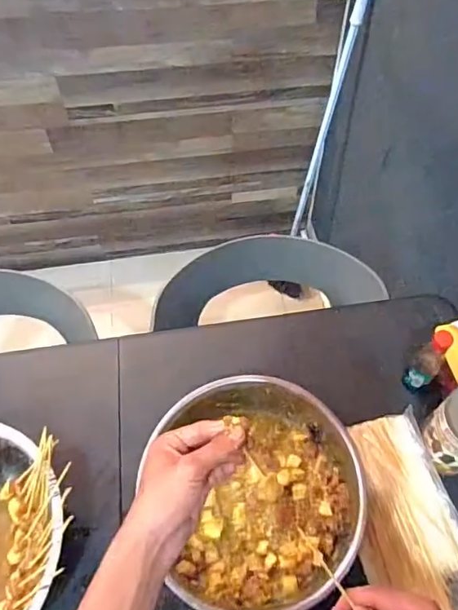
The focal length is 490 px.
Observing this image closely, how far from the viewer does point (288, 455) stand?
2.396ft

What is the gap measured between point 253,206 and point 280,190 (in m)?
0.117

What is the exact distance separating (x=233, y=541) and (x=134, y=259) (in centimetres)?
132.4

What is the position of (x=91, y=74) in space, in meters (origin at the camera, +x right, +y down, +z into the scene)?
(-0.352, -0.595, 1.229)

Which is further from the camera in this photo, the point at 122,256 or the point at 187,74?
the point at 122,256

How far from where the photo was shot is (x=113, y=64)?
1.220 metres

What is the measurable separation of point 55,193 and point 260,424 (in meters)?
1.122

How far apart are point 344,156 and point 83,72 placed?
72.4 cm

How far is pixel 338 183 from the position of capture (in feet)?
4.601

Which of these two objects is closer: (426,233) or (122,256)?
(426,233)

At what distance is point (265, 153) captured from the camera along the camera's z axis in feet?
4.947

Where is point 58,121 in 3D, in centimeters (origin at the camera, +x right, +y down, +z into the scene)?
(-46.1, -50.5, 131.9)

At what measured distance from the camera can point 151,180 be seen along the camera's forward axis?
159.3 centimetres

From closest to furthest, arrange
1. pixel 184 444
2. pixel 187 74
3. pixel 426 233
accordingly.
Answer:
pixel 184 444, pixel 426 233, pixel 187 74

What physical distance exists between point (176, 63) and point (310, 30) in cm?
35.5

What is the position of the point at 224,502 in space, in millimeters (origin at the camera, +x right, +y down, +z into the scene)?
(-3, 263, 695)

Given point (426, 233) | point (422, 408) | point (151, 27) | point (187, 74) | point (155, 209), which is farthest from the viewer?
point (155, 209)

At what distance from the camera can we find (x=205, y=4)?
112.1cm

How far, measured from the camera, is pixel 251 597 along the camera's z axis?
63.5cm

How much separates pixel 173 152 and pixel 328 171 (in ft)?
1.590

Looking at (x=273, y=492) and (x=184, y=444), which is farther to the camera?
(x=273, y=492)

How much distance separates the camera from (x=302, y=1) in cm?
112.9

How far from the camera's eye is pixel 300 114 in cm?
137.1
